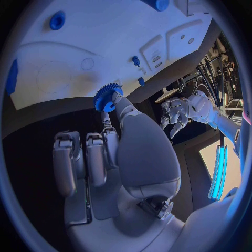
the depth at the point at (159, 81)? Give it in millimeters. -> 345 mm.
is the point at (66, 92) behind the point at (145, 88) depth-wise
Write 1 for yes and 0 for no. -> 0
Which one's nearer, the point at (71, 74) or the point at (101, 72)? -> The point at (71, 74).
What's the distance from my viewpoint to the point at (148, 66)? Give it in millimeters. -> 181 mm.
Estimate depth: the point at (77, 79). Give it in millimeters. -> 110 mm.
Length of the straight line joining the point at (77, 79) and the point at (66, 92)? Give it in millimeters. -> 39 mm.
